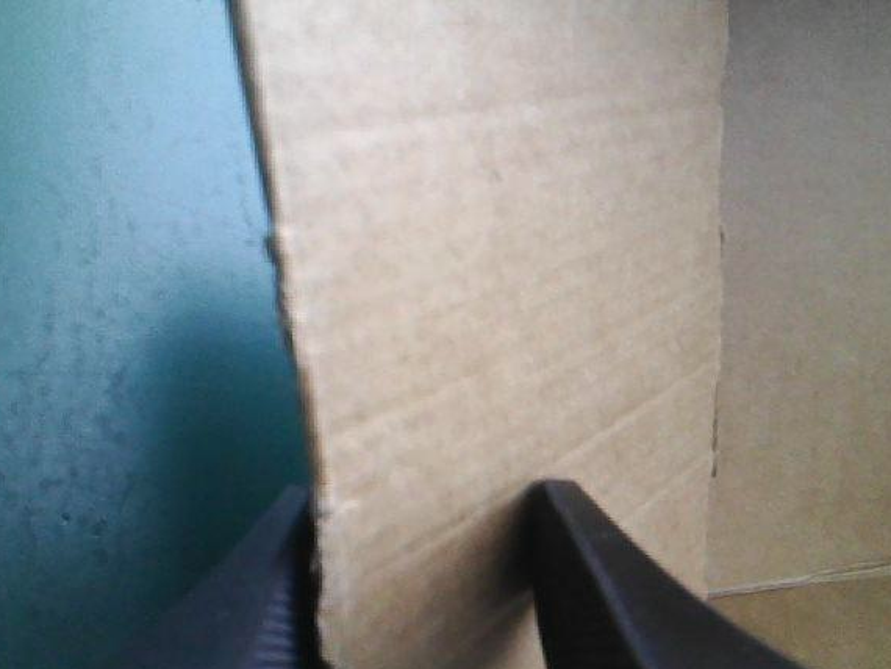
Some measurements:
Operator: My camera shows the box seen at (605,243); should I move up or down in this frame to point straight at it?
Robot: up
Operator: How far must the arm move sideways so the gripper is aligned with the box seen at (605,243)?
Robot: 2.8 centimetres to the right
Operator: From this vantage point, how far off is the box seen at (605,243)?
Robot: 12.6 centimetres
